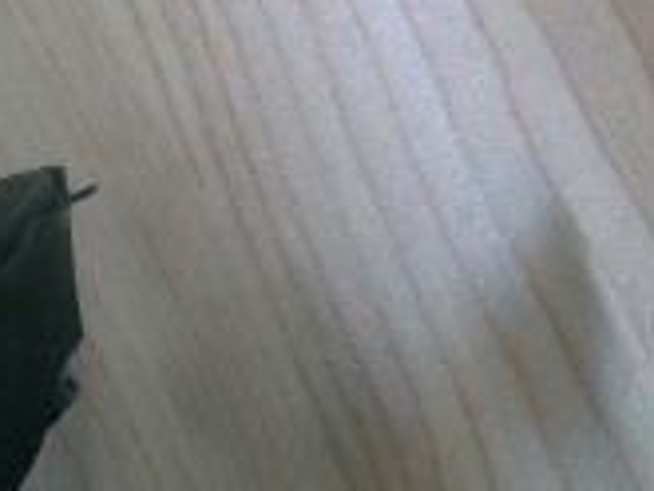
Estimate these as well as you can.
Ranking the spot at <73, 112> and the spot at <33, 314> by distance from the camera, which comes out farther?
That's the spot at <73, 112>.

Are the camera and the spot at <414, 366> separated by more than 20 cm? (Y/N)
N

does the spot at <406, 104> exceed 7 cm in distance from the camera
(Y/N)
Y

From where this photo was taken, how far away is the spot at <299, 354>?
I'd say 12.2 cm.

